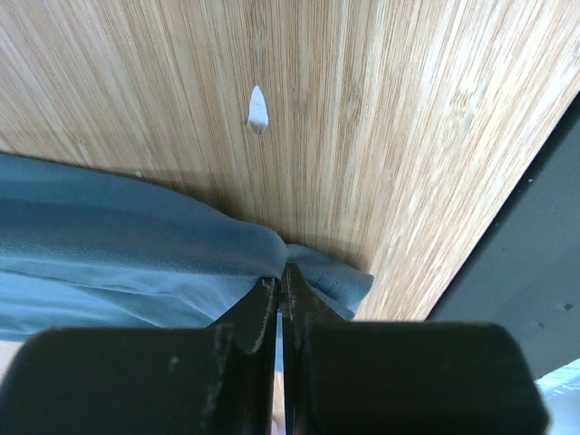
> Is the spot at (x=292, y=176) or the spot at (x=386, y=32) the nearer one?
the spot at (x=386, y=32)
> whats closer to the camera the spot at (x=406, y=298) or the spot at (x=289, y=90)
the spot at (x=289, y=90)
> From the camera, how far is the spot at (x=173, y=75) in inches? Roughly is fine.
4 inches
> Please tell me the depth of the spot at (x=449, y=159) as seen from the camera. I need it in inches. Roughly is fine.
5 inches
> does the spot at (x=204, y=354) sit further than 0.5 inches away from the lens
yes
